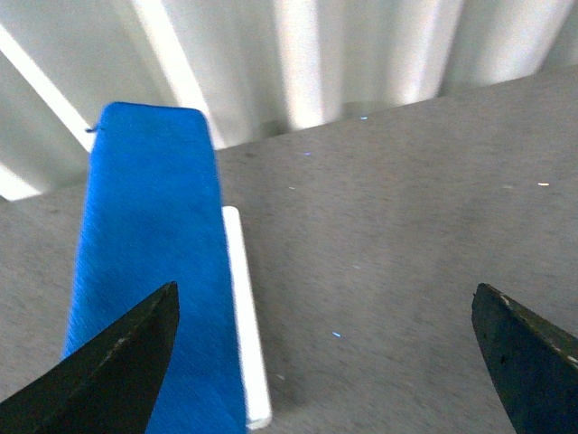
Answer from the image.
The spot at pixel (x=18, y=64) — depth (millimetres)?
about 375 millimetres
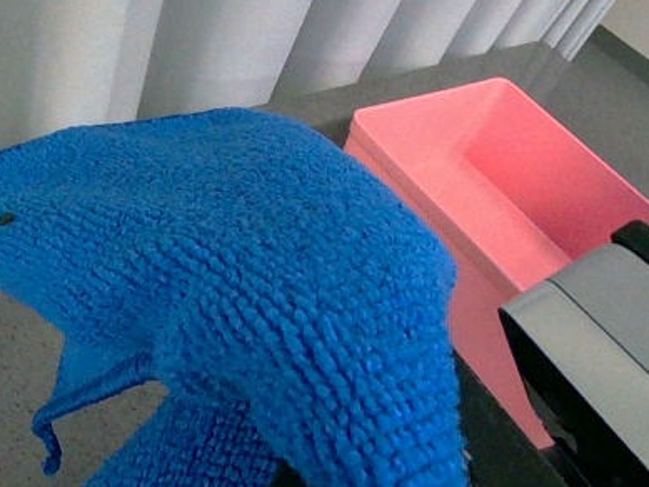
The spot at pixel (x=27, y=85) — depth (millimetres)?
about 515 millimetres
